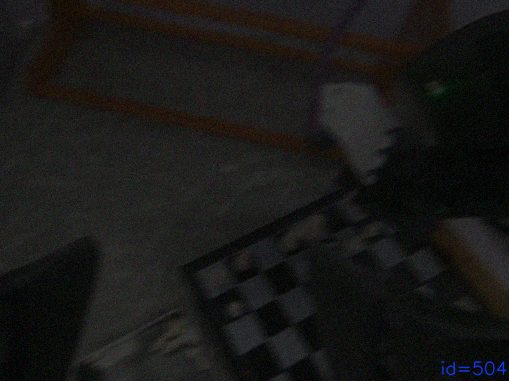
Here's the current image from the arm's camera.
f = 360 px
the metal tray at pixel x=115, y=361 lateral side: left
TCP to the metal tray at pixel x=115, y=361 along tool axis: 2.0 cm
